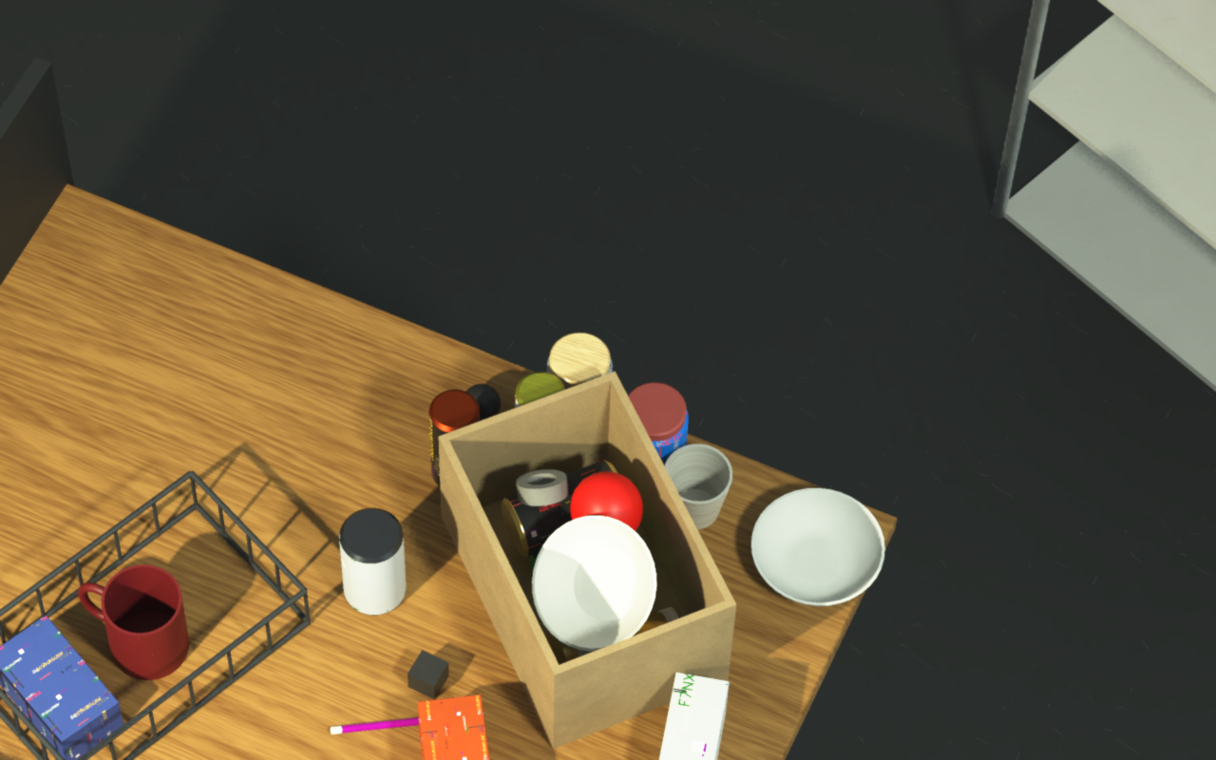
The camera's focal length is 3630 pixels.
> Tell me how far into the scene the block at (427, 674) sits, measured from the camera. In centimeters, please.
~376cm.
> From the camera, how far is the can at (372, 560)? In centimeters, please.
~373cm.
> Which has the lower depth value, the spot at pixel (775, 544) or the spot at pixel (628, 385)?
The spot at pixel (775, 544).
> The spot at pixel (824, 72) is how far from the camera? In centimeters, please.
~504cm.
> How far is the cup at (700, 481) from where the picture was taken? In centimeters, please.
~391cm.
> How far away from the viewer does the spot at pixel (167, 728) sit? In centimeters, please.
~375cm.
